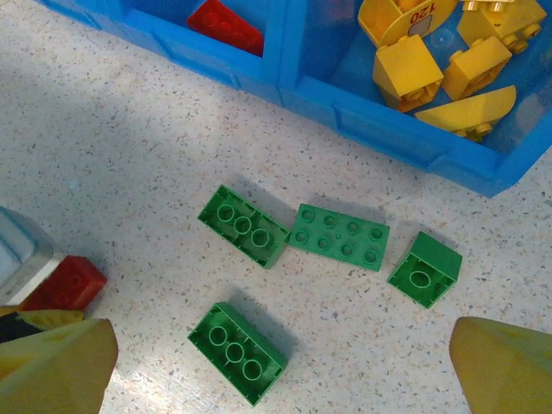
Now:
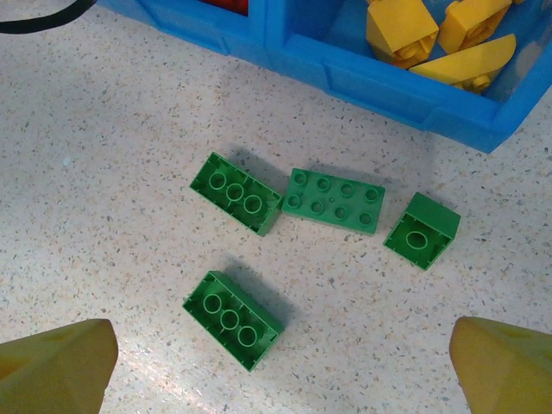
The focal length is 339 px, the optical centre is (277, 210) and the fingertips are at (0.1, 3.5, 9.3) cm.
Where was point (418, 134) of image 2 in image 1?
[422, 174]
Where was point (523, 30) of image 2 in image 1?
[522, 80]
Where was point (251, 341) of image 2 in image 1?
[256, 375]
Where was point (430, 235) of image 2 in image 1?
[433, 275]
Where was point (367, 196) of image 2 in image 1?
[373, 234]
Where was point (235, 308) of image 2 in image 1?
[239, 340]
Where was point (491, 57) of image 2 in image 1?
[493, 107]
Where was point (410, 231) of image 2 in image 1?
[413, 270]
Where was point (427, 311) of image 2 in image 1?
[428, 348]
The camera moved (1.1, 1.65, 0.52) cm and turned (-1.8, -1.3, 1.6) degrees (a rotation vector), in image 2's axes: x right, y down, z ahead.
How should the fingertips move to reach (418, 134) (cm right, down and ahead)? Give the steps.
Same point in image 1: (422, 174)
Lens distortion: small
Corrected for the turn = (422, 174) rotated by (1.8, 1.3, -1.6) degrees = (431, 159)
Disparity in y = 159 - 134 = 25 px
Pixels from centre = 159 - 210 = -51 px
Depth = (focal length × move down - pixels from centre × move ahead) / disparity = (339 × 1.65 - (-51) × 0.52) / 25 = (559.35 - (-26.52)) / 25 = 585.87 / 25 = 23.4 cm
Right of the camera = (x - centre x) × depth / focal length = (418 - 277) × 23.4 / 339 = 9.7 cm
Down from the camera = (y - centre y) × depth / focal length = (134 - 210) × 23.4 / 339 = -5.2 cm
Offset = (right, down, depth) - fingertips = (9.7, -5.2, 23.4) - (0.1, 3.5, 9.3) = (9.6, -8.7, 14.1) cm
Between the fingers? no
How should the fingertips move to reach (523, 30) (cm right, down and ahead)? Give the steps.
Same point in image 1: (522, 80)
Lens distortion: small
Corrected for the turn = (522, 80) rotated by (1.8, 1.3, -1.6) degrees = (533, 58)
Disparity in y = 58 - 30 = 28 px
Pixels from centre = 58 - 210 = -152 px
Depth = (focal length × move down - pixels from centre × move ahead) / disparity = (339 × 1.65 - (-152) × 0.52) / 28 = (559.35 - (-79.04)) / 28 = 638.39 / 28 = 22.8 cm
Right of the camera ≈ 16.8 cm
Down from the camera ≈ -12.3 cm
Offset = (right, down, depth) - fingertips = (16.8, -12.3, 22.8) - (0.1, 3.5, 9.3) = (16.7, -15.8, 13.5) cm
Between the fingers? no
